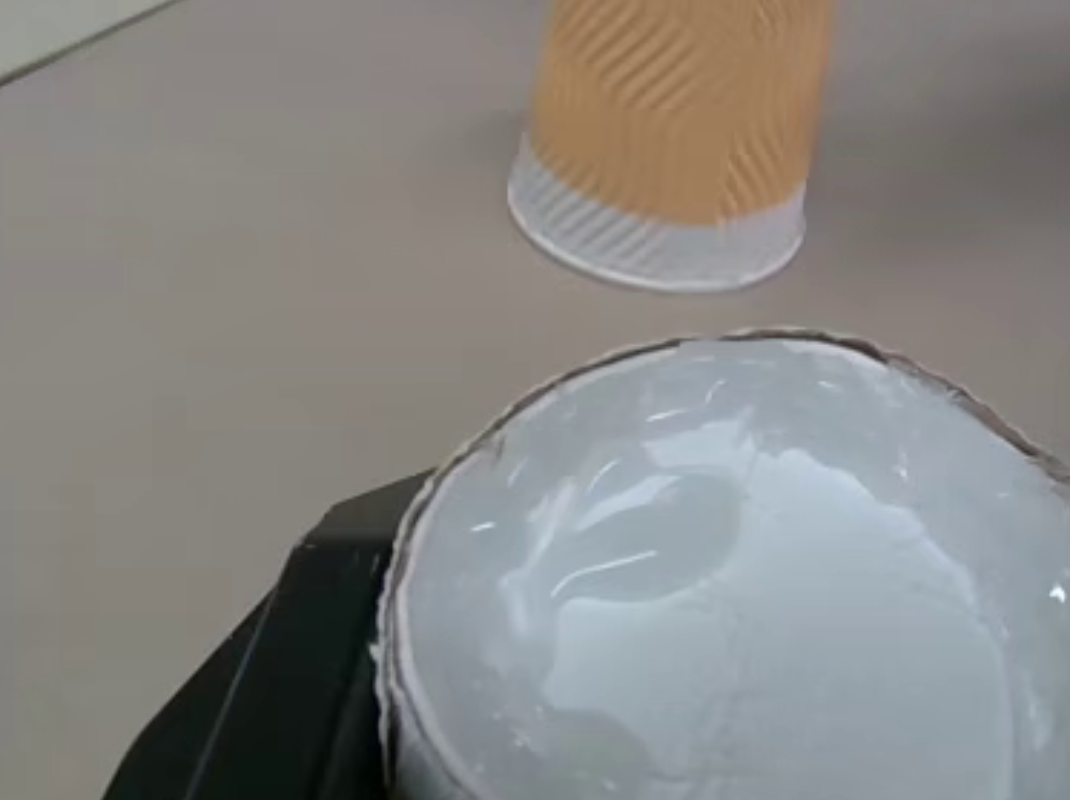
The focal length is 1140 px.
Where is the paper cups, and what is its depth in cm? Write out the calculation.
Pixel: (687, 44)
Endpoints: (545, 17), (825, 79)
Apparent span = √((825 - 545)² + (79 - 17)²) = 287 px
True span ≈ 6.0 cm
Depth = focal length × true span / apparent span = 1140 × 6.0 / 287 = 23.8 cm
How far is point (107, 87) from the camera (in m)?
0.285
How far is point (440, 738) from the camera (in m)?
0.060
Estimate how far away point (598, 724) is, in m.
0.062
